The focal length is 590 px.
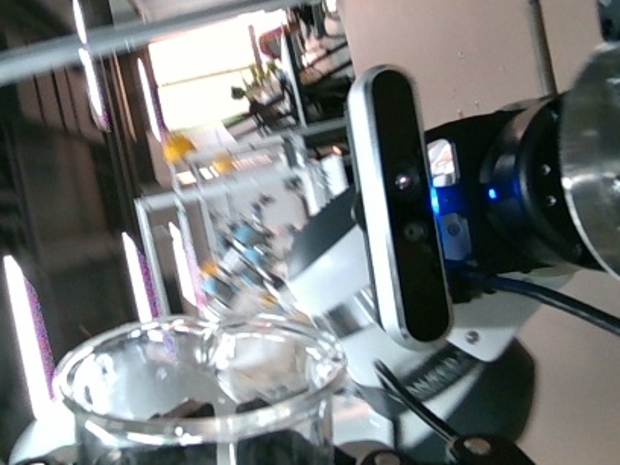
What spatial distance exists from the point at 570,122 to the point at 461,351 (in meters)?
0.12

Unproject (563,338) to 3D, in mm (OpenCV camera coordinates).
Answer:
(240, 99, 583)

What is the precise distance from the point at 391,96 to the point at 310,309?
0.15m

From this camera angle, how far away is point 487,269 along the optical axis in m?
0.23

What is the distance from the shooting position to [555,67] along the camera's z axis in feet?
1.52

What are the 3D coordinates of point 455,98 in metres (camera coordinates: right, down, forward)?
(0.174, -0.163, 0.712)

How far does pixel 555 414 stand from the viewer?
0.65m

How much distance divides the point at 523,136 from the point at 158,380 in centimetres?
14.7

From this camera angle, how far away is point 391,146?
18.8 centimetres

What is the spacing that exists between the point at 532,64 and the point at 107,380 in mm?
478

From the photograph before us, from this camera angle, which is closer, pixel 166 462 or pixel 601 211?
pixel 166 462

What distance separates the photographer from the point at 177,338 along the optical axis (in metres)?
0.14

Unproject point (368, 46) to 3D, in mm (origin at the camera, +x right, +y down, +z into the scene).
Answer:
(111, -356, 1110)

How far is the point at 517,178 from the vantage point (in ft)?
0.67

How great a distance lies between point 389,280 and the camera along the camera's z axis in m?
0.19

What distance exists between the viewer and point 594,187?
24.0 centimetres

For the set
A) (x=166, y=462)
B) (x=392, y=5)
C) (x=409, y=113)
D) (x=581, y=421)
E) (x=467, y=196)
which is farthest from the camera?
(x=392, y=5)

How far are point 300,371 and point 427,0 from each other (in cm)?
68.5

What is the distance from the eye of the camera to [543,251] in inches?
8.35

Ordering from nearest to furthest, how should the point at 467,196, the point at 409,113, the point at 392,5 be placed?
the point at 409,113 < the point at 467,196 < the point at 392,5

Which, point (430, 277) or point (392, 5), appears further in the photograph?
point (392, 5)

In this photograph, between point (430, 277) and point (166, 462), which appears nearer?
point (166, 462)

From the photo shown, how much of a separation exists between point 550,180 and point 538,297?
5.4 cm
